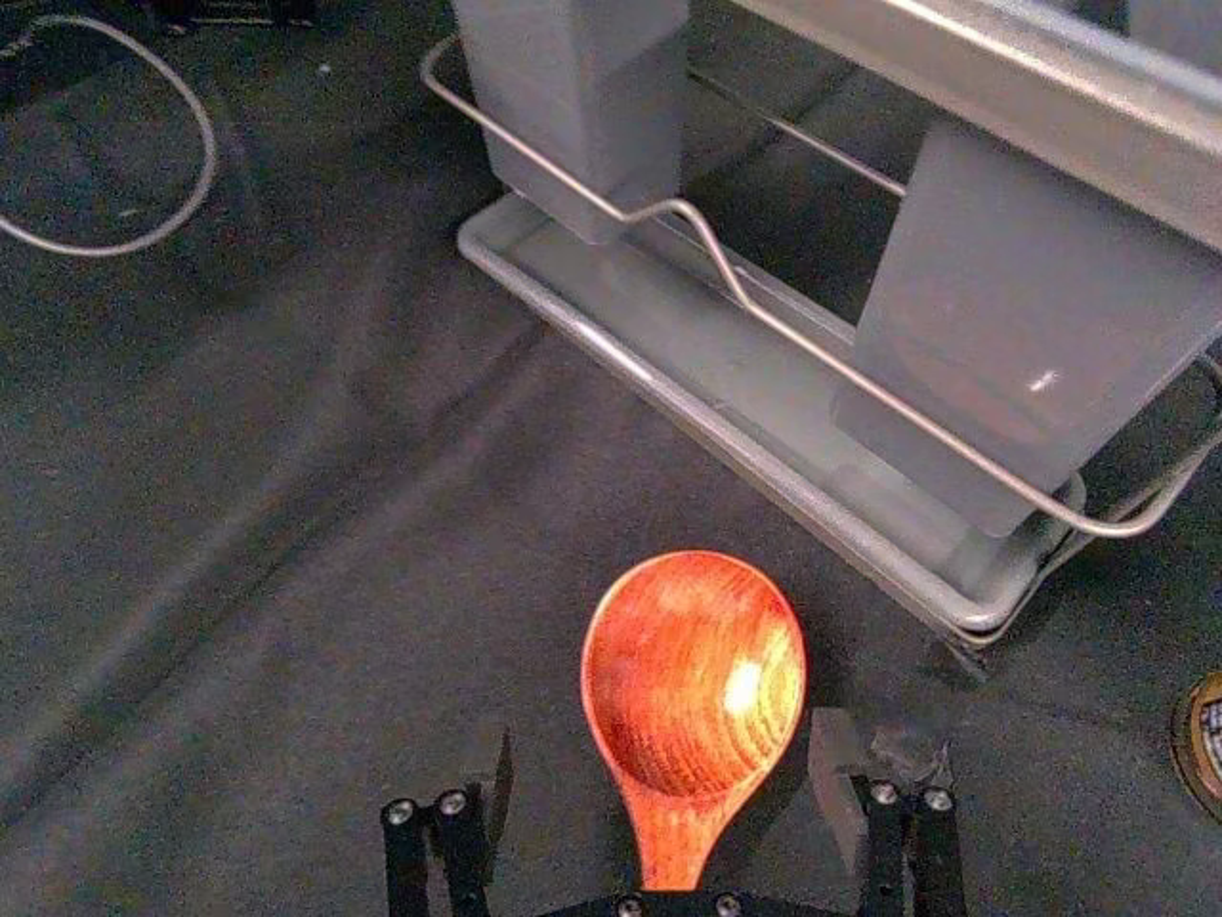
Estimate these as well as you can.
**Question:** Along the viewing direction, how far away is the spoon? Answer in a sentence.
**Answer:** The spoon appears at a camera distance of 21 cm.

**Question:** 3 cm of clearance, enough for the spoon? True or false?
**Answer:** False

